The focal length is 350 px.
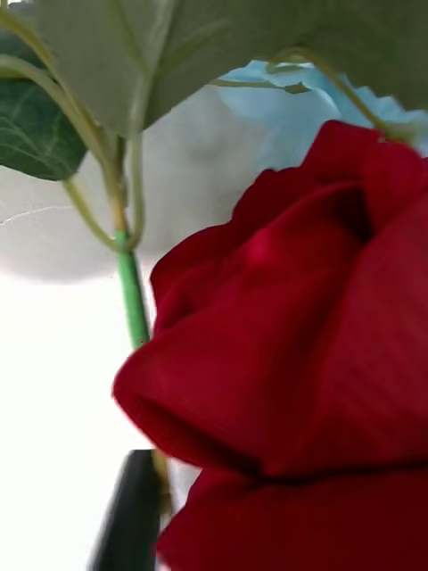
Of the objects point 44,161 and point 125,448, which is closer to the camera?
point 44,161

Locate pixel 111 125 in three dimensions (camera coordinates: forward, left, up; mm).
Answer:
(66, 19, 31)

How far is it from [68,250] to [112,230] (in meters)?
0.017

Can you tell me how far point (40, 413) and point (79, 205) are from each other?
3.03 inches

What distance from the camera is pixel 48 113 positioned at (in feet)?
0.265

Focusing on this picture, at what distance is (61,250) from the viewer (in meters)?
0.120

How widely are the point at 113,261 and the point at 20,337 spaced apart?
4.6 cm

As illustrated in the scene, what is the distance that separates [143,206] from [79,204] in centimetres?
2.2

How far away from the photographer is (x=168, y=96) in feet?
0.223

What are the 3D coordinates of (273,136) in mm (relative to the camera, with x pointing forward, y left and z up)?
(107, -19, 46)

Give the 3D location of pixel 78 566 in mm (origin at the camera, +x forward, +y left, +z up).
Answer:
(132, 51, -107)

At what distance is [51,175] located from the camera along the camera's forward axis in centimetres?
7.6

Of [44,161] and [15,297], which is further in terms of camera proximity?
[15,297]

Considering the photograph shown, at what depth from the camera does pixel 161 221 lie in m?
0.115

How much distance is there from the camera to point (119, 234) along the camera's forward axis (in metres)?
0.079

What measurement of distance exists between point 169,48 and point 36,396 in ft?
0.393

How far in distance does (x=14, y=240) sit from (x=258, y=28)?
0.333ft

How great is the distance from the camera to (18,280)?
0.123m

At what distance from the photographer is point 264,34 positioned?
2.63 inches

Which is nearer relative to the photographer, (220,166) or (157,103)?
(157,103)

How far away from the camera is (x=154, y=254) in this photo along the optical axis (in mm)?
116
